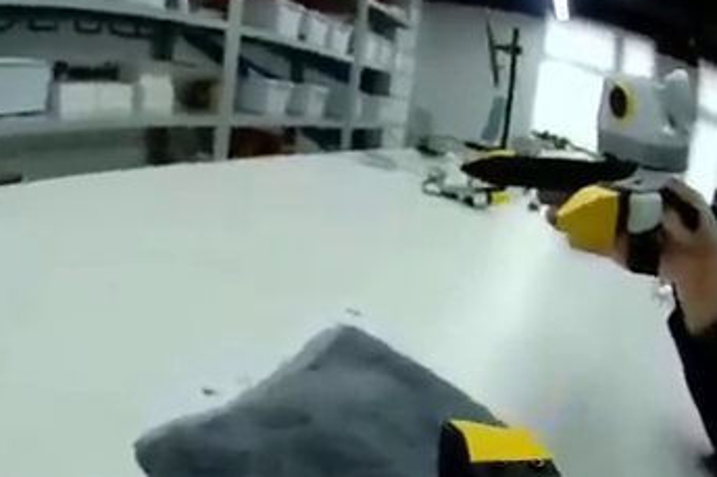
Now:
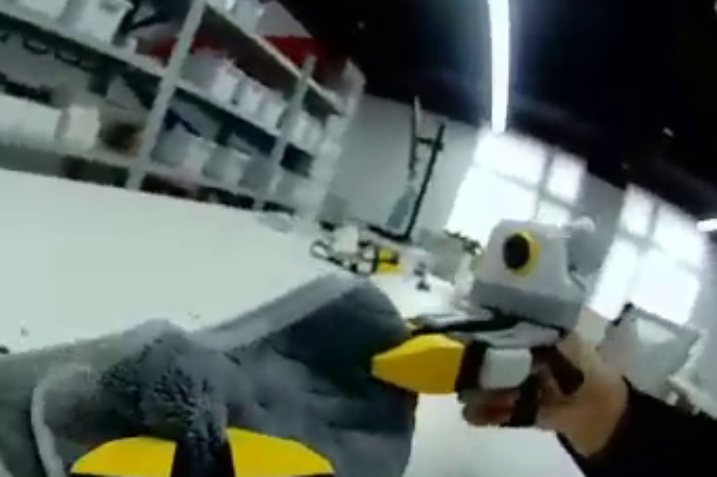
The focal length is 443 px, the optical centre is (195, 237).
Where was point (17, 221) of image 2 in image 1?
[142, 237]
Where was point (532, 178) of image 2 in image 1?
[606, 63]
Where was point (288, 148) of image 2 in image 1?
[364, 72]
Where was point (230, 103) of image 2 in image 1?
[297, 39]
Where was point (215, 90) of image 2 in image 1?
[280, 29]
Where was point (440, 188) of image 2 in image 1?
[523, 90]
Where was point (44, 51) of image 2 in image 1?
[98, 29]
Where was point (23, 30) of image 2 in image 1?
[72, 15]
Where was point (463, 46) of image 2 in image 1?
out of view
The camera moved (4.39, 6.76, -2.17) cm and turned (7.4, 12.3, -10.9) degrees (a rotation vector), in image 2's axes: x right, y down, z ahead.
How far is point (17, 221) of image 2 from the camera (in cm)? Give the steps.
Same point in image 1: (142, 237)
Lens distortion: too large to triangulate
Depth ≈ 55.3 cm
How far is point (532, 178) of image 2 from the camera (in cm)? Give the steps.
Same point in image 1: (606, 63)
Lens distortion: too large to triangulate
Depth ≈ 477.3 cm
